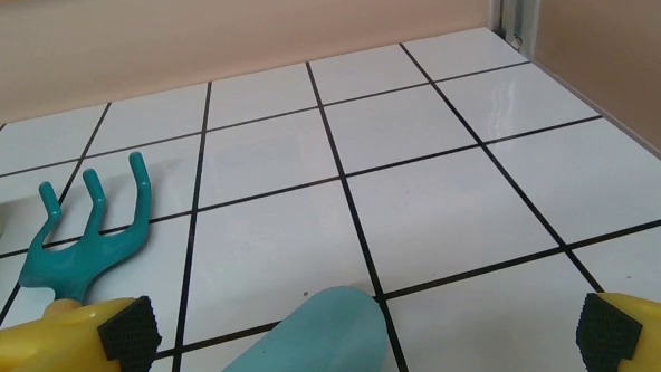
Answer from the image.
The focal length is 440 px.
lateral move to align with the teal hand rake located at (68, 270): left 0.167 m
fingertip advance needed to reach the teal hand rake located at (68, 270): 0.125 m
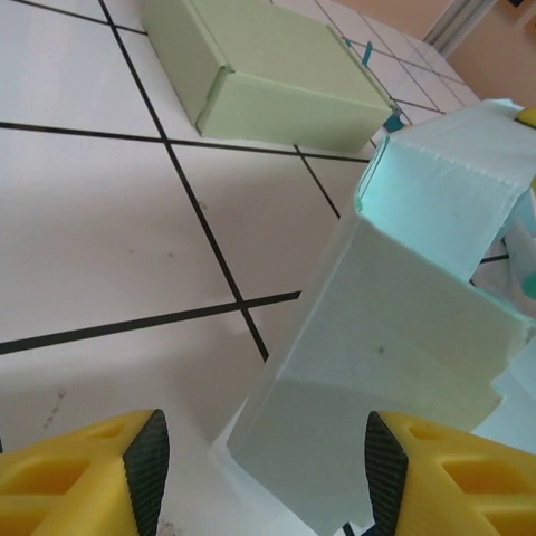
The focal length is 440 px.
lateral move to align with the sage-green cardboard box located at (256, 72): left 0.005 m
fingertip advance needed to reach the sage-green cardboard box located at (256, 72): 0.192 m
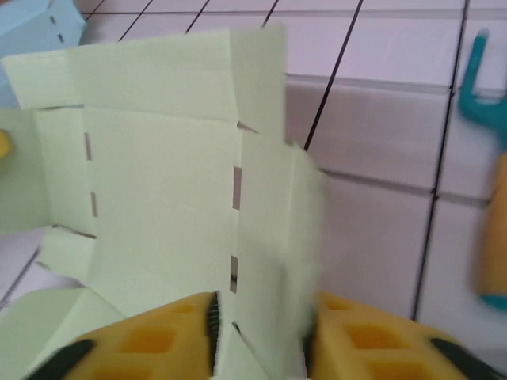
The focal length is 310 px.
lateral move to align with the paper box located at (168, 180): left 0.050 m
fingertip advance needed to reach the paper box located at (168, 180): 0.093 m
